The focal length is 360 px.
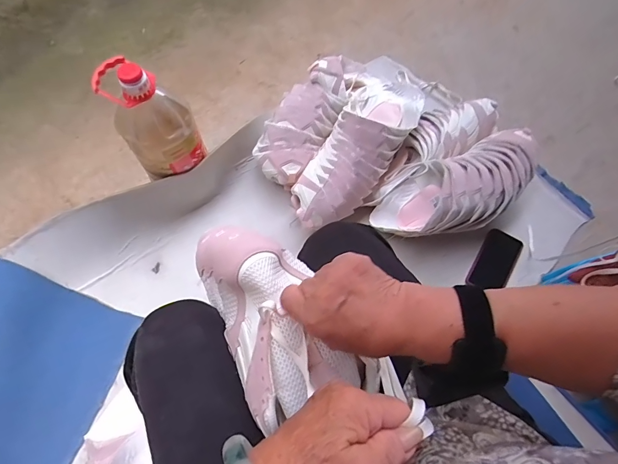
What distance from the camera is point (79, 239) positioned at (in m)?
0.801

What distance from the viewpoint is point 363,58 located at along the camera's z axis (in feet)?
3.643

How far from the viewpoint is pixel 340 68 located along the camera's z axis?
2.899 feet

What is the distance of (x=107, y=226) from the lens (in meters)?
0.820

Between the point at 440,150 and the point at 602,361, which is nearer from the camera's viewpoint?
the point at 602,361

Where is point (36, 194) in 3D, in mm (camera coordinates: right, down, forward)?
(-689, -96, 909)

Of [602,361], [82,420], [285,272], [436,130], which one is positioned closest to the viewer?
[602,361]

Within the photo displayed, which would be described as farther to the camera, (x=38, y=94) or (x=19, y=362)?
(x=38, y=94)

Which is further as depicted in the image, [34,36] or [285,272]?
[34,36]

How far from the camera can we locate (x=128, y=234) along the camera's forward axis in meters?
0.835

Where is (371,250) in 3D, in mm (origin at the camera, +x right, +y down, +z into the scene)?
(79, 23, 450)

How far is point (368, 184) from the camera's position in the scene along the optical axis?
834 mm

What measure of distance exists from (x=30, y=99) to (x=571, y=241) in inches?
60.64

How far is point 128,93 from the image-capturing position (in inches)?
25.36

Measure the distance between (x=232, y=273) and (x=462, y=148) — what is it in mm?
731

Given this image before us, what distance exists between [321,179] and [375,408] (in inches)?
24.41

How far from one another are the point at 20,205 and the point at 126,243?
312 millimetres

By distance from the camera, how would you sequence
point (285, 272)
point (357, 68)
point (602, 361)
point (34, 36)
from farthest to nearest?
1. point (34, 36)
2. point (357, 68)
3. point (285, 272)
4. point (602, 361)

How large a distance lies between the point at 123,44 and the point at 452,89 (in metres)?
1.049

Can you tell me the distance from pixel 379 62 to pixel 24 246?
1047 mm

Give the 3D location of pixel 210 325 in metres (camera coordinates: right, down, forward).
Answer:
(-0.102, 0.097, 0.373)

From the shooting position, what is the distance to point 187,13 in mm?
1203

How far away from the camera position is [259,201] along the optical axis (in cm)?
91.1
